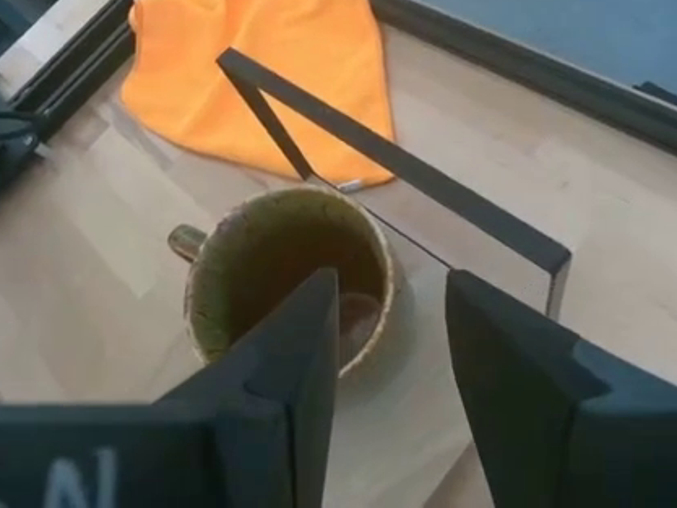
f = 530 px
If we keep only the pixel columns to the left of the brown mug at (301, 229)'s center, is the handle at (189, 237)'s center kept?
Yes
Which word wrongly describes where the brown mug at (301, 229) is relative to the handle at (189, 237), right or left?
Left
